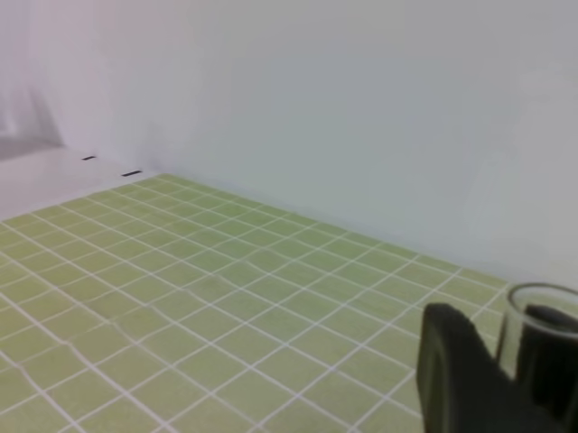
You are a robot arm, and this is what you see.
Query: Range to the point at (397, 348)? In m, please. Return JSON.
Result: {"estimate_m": 0.434}
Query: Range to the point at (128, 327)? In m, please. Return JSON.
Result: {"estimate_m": 0.472}
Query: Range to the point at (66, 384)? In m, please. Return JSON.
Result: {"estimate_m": 0.406}
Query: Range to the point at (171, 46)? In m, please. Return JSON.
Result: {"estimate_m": 0.776}
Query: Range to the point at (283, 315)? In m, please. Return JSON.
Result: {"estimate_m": 0.482}
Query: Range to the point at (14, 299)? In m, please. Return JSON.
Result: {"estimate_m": 0.521}
